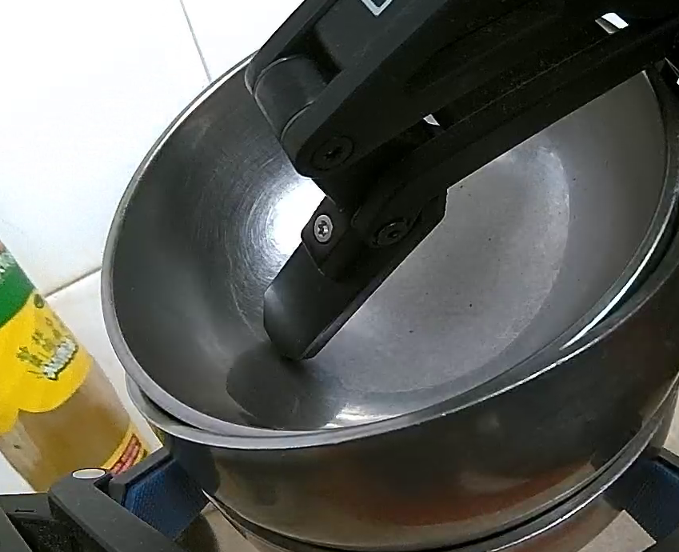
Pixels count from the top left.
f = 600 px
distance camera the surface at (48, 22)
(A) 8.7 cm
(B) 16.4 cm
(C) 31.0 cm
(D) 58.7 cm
C
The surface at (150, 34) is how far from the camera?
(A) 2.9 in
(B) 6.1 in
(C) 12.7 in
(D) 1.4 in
C
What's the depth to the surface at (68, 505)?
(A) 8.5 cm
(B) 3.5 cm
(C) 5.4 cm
A
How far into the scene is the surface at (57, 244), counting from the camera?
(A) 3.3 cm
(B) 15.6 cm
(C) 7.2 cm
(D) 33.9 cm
D
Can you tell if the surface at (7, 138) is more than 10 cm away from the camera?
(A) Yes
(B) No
A
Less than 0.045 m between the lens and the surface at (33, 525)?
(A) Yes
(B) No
B
